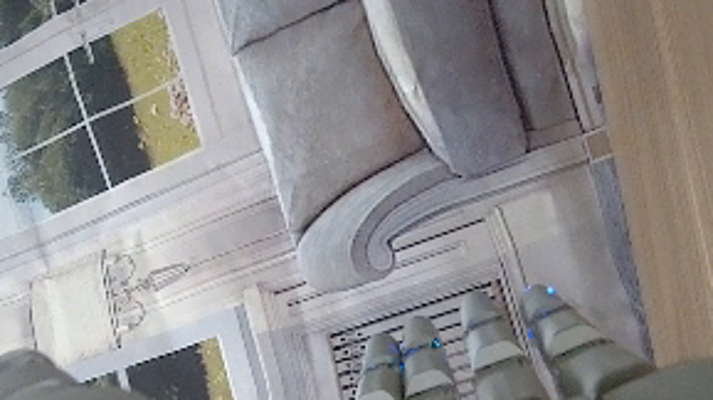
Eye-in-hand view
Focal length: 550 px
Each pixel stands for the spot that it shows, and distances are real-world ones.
The Euclidean distance from pixel <511, 176> to pixel <329, 186> measures 19 cm.
Measured point to point, pixel <561, 201> and pixel <553, 144> are 5 cm apart.
The camera sees pixel <141, 3> at a depth of 66 cm.
Measured in 3D, the distance from pixel <210, 351> to pixel <563, 11> is 49 cm.
The estimated depth of pixel <329, 186> from the camera is 60 cm.
Pixel <563, 11> sits 58 cm from the camera.
In camera coordinates, pixel <553, 144> has a depth of 56 cm.
